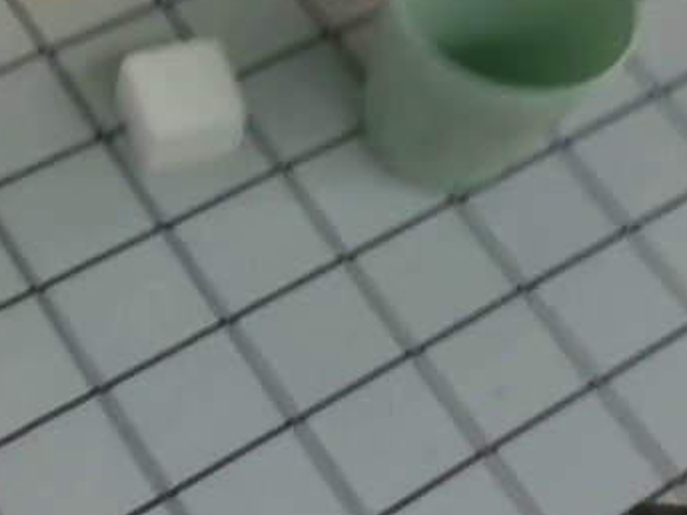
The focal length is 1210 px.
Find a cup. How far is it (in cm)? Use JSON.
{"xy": [510, 12], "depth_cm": 43.2}
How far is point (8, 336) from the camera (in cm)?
39.3
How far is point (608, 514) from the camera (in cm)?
39.4
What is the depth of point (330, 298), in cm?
41.4
